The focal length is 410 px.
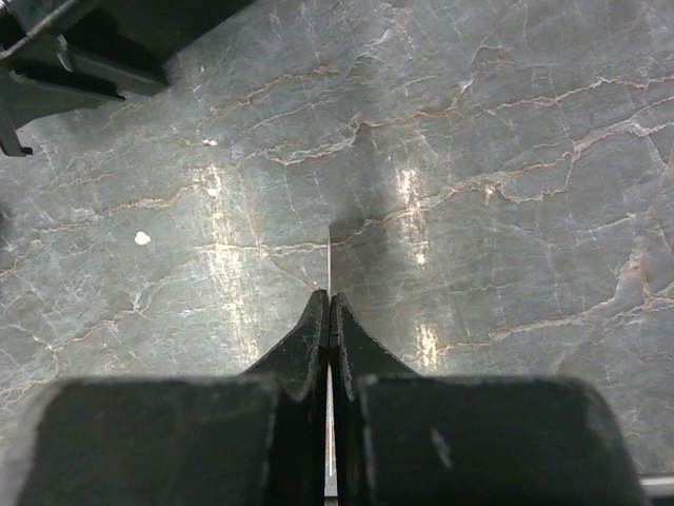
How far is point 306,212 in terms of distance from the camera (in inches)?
7.26

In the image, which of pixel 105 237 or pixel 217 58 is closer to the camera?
pixel 217 58

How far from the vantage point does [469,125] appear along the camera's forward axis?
6.78 inches

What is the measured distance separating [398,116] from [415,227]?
0.157 ft

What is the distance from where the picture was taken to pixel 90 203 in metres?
0.189

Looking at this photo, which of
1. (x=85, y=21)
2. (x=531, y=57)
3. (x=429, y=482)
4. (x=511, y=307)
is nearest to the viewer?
(x=429, y=482)

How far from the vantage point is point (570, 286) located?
0.611 feet

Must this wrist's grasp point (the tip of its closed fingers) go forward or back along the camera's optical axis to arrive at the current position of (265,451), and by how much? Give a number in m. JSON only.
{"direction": "back", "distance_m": 0.117}

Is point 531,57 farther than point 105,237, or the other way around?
point 105,237

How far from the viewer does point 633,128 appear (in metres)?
0.169

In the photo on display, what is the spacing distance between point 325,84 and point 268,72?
0.025m

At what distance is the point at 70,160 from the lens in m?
0.184

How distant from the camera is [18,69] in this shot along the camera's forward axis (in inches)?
4.14

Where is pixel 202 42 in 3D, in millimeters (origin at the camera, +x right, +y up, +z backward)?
(-55, 88, -170)

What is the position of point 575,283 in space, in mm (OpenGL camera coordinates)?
(109, -13, -186)

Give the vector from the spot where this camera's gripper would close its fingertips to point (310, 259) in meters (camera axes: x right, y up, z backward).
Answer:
(-0.009, 0.015, -0.040)

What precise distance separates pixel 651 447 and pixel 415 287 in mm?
145

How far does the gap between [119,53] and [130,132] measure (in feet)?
0.175

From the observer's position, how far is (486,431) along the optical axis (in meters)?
0.032

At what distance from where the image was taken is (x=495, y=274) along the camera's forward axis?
187 mm

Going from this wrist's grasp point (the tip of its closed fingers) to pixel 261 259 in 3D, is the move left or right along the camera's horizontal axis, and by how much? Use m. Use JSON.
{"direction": "left", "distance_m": 0.032}

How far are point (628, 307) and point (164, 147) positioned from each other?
0.221 meters

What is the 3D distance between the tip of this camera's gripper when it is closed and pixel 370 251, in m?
0.046

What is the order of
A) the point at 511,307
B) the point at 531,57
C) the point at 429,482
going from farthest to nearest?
the point at 511,307 → the point at 531,57 → the point at 429,482

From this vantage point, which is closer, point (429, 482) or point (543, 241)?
point (429, 482)

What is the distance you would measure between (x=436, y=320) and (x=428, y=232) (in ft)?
0.139

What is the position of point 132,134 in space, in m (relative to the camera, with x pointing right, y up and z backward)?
(-0.089, 0.053, -0.180)
